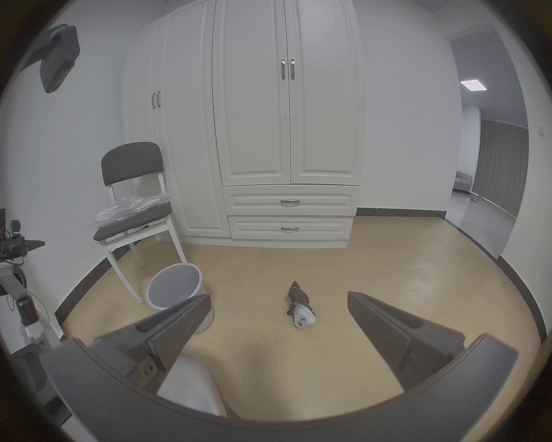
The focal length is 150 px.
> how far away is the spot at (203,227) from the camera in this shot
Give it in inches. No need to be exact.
39 in
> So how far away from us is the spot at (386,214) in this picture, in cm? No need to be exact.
139 cm
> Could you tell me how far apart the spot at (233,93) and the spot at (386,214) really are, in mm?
1724 mm
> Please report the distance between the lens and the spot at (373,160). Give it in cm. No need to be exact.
118 cm
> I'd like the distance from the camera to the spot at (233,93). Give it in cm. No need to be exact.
60 cm
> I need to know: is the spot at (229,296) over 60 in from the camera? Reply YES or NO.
NO
